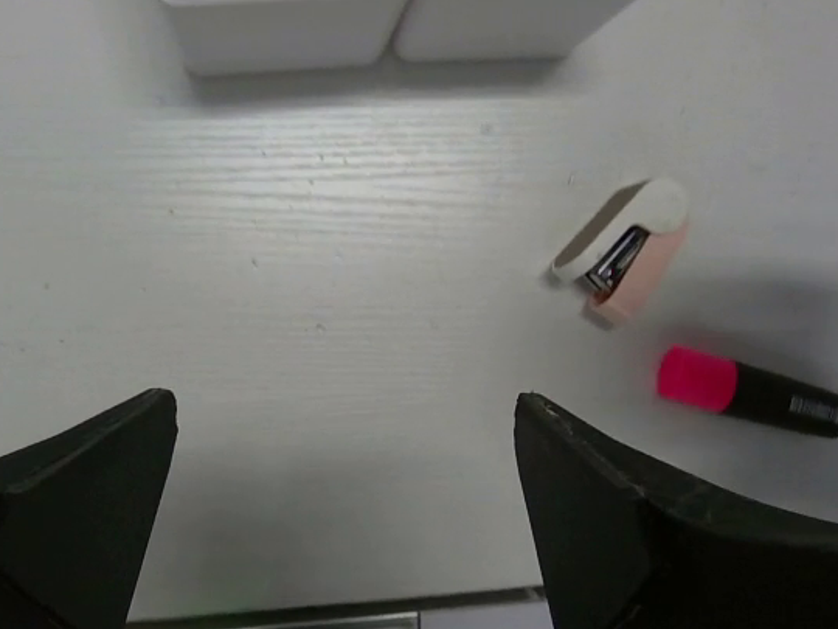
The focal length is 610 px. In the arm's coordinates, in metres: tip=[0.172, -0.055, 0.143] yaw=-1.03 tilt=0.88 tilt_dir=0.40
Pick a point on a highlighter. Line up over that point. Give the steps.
Highlighter: pixel (751, 395)
Going straight down, the gripper lands at: (305, 366)
Gap right in the picture: about 0.220 m
Gap up in the picture: about -0.015 m
Picture right, in the arm's axes = (cos(yaw), sin(yaw)) = (cos(-1.03), sin(-1.03)) = (0.515, -0.857)
Picture up, in the arm's axes = (-sin(yaw), cos(yaw)) = (0.857, 0.515)
Move = gap right * picture right + gap up * picture up = 0.220 * (0.515, -0.857) + (-0.015) * (0.857, 0.515) = (0.100, -0.196) m
New position = tip + move = (0.172, -0.055) + (0.100, -0.196) = (0.272, -0.251) m
Length of the move = sqrt(0.100^2 + (-0.196)^2) = 0.220 m
Already lined up (within 0.02 m)? 0.220 >= 0.02, so no
